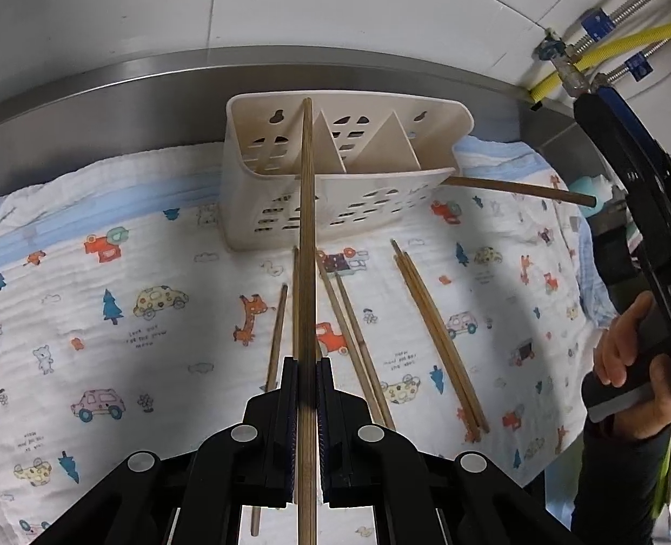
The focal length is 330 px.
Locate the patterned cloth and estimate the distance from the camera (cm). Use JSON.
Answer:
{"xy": [87, 324], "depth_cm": 22.6}

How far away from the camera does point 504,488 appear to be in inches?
2.21

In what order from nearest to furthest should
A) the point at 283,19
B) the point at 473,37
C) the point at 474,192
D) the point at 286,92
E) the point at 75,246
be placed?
the point at 286,92
the point at 283,19
the point at 75,246
the point at 473,37
the point at 474,192

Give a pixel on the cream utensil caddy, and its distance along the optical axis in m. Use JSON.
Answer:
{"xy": [346, 194], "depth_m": 0.212}

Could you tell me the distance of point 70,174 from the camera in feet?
0.712

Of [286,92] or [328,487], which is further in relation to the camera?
[286,92]

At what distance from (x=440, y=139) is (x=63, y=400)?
41.1 centimetres

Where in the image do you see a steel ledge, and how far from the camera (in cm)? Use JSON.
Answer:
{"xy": [87, 113], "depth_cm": 18.5}

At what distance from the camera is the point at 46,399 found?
19.3cm

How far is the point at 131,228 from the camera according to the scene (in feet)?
0.853

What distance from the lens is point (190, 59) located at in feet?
0.661

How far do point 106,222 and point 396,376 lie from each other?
1.039 feet

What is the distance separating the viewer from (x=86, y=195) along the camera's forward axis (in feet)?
0.779

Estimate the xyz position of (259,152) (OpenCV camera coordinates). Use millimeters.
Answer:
(-55, -90, 233)

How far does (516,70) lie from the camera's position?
34.3cm

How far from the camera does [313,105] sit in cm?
20.2

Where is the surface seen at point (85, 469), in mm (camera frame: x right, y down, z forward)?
(-215, 172, 190)

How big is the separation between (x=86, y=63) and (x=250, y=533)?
42.4 cm

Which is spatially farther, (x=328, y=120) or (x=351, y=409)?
(x=328, y=120)

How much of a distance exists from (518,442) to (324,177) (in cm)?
42.0
